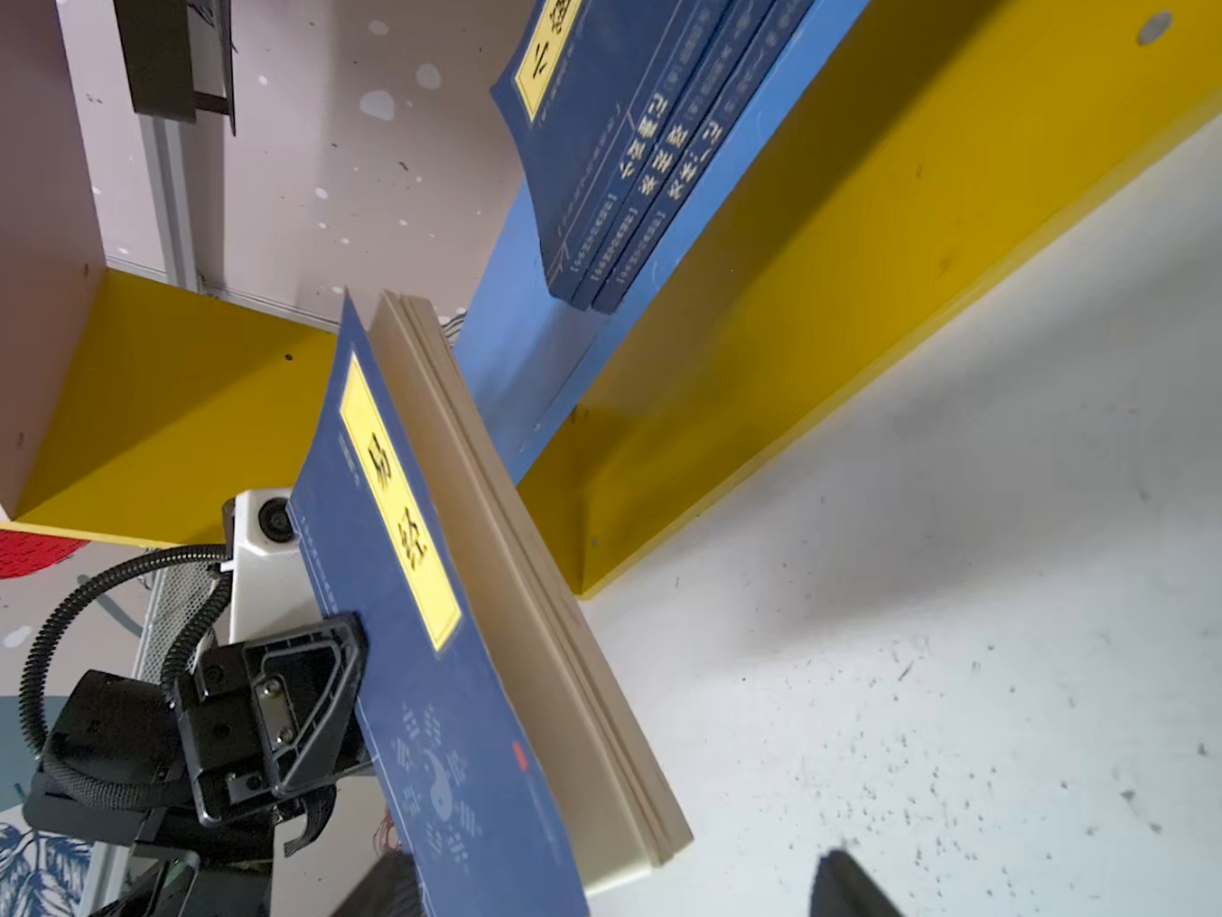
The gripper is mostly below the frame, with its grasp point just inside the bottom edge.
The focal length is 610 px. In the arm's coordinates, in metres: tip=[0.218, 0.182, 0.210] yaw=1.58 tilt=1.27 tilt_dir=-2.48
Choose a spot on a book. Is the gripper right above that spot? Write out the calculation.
Book: at (427, 656)
Spot straight below the gripper: (1205, 837)
Error right in the picture ≈ -0.113 m
Error up in the picture ≈ 0.052 m
Picture right, in the arm's axes = (cos(yaw), sin(yaw)) = (cos(1.58), sin(1.58)) = (-0.009, 1.000)
Picture up, in the arm's axes = (-sin(yaw), cos(yaw)) = (-1.000, -0.009)
Move = error right × picture right + error up × picture up = -0.113 × (-0.009, 1.000) + 0.052 × (-1.000, -0.009) = (-0.051, -0.113) m
Goal = tip + move = (0.218, 0.182) + (-0.051, -0.113) = (0.167, 0.069) m
Distance to move = √((-0.051)² + (-0.113)²) = 0.124 m
Lined up (within 0.02 m)? 0.124 ≥ 0.02, so no
